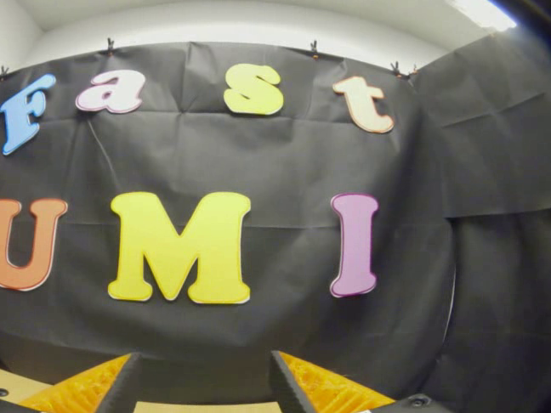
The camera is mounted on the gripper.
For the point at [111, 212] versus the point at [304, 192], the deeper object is the point at [304, 192].
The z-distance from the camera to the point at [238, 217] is 69.7 centimetres.
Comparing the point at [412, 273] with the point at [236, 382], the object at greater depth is the point at [412, 273].
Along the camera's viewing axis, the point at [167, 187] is 67.8 centimetres out.
